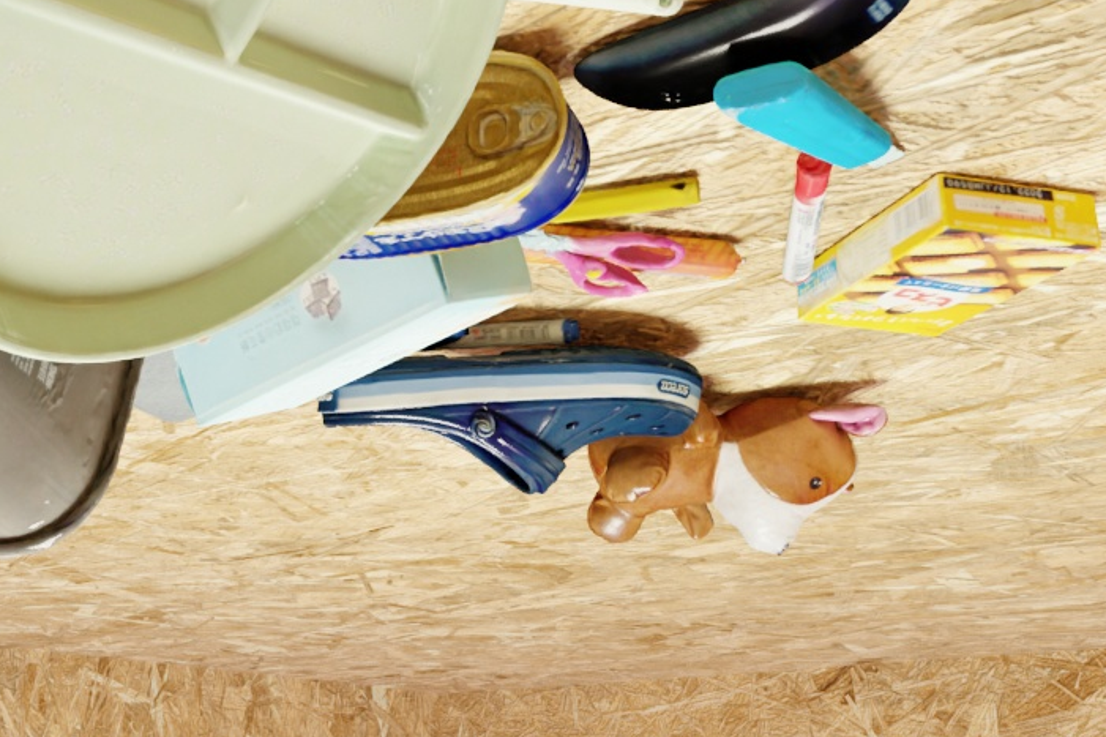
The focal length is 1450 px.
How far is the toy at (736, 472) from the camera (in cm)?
103.1
